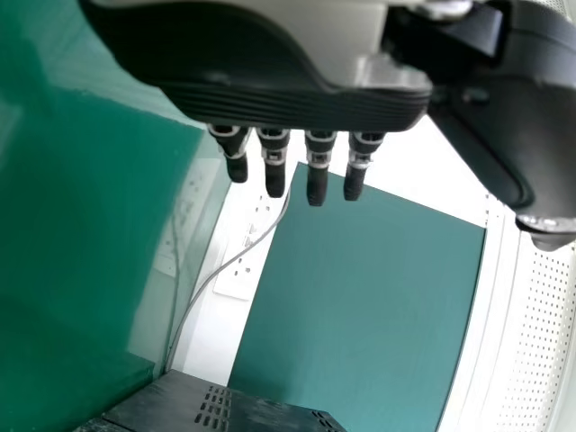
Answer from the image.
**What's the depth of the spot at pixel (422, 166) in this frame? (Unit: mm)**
674 millimeters

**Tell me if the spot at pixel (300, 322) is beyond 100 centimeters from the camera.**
no

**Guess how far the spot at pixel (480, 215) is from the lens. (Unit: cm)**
68.1 centimeters

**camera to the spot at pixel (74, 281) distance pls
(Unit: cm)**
16.7 centimeters

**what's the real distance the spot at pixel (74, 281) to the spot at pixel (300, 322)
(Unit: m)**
0.433 meters

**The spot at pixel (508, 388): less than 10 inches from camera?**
no

